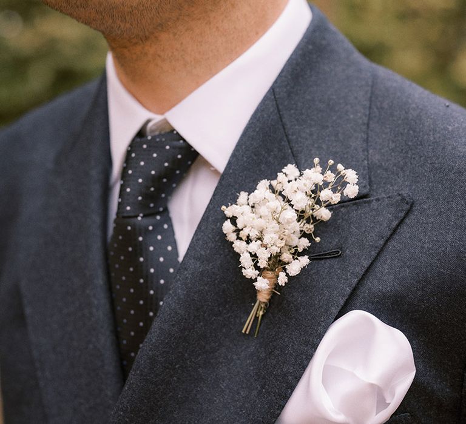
Input: How far away does the spot at 153,146 sit from the point where this was shot (mm)?
Output: 521 mm
Input: Measure the navy polka dot tie @ 144,235 to the baby's breath sprig @ 282,225, straight line. (Unit: mm)
Output: 100 mm
Input: How far is it from the folded silk pocket square @ 353,375 over to the tie knot @ 153,172 (mm)?
Output: 174 mm
